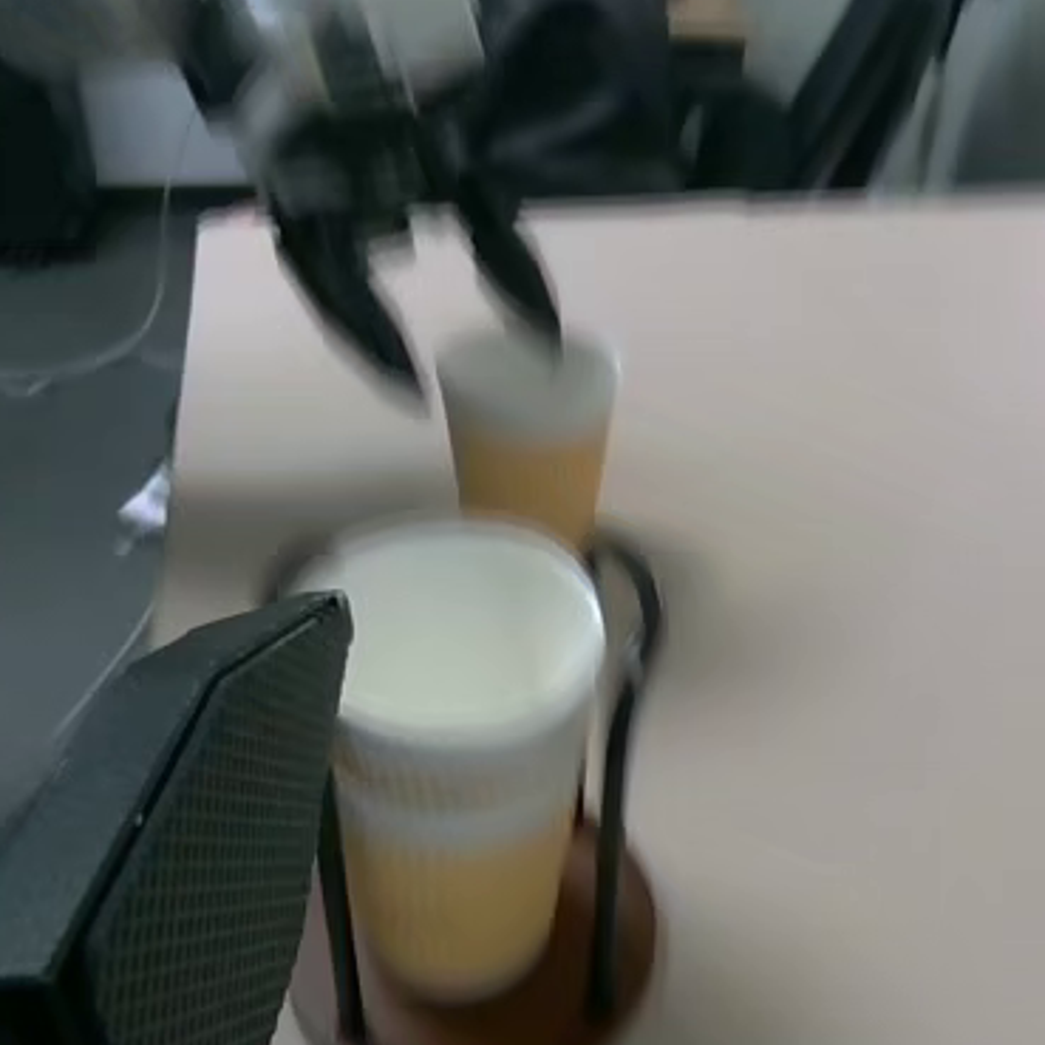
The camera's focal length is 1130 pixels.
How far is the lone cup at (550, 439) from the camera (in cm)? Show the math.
Actual size ≈ 5.9 cm
Edges: (450, 429), (607, 445)
Size in the image = √((607 − 450)² + (445 − 429)²) = 158 px
Depth = focal length × actual size ÷ size in the image = 1130 × 5.9 ÷ 158 = 42.2 cm
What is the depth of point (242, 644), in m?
0.084
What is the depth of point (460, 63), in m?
0.340
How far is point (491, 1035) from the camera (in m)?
0.283
